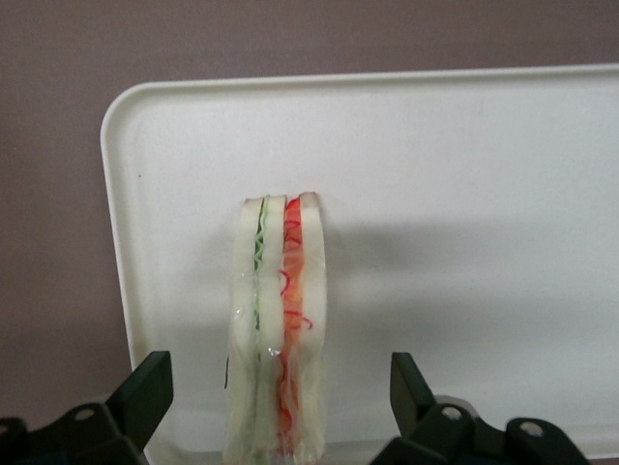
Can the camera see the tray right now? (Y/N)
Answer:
Y.
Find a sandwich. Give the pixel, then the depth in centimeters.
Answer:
(x=280, y=328), 17.0 centimeters
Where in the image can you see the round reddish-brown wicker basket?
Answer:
I can't find the round reddish-brown wicker basket in this picture.
